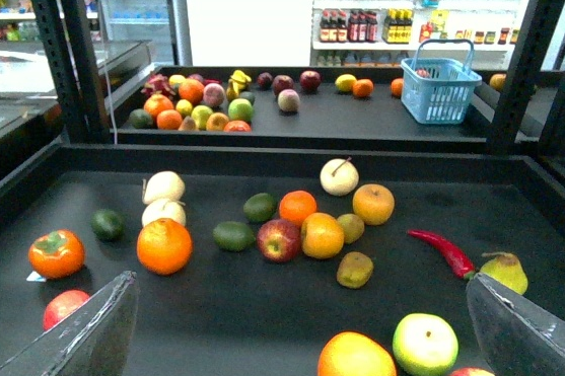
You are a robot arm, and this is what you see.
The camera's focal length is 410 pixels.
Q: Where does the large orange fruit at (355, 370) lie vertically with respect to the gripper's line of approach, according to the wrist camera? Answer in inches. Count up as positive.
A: -13.4
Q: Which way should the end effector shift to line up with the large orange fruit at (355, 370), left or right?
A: right
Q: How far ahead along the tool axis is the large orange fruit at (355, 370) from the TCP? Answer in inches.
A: 9.0
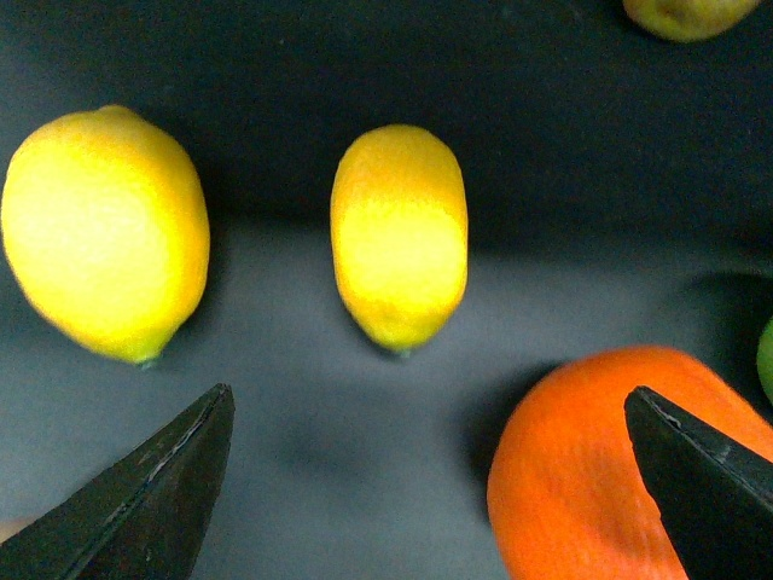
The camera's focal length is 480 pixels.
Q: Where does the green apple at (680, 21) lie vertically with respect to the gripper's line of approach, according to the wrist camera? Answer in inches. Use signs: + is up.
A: +2.7
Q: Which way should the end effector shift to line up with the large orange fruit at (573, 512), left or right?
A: right
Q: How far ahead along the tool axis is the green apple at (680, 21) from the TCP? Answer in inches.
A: 6.3
